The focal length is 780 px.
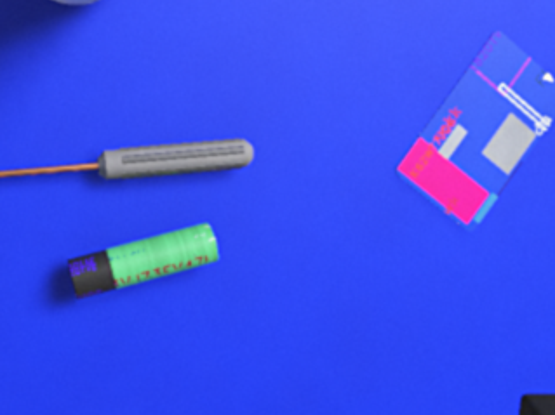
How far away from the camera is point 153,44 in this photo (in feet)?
1.11

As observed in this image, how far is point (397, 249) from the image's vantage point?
396mm

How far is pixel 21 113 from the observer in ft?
1.06

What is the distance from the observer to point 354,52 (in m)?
0.37

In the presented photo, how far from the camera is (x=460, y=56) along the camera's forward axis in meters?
0.39
